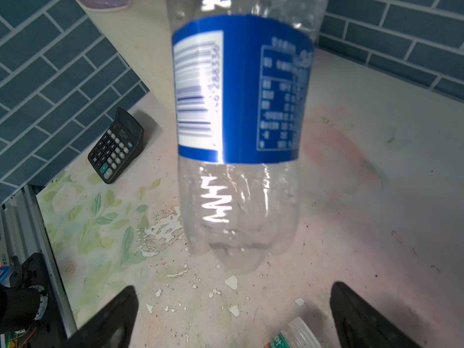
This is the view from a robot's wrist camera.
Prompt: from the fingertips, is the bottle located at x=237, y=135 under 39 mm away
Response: Nope.

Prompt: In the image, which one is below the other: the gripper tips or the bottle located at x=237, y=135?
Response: The gripper tips.

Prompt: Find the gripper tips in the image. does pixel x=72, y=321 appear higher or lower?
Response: Lower.

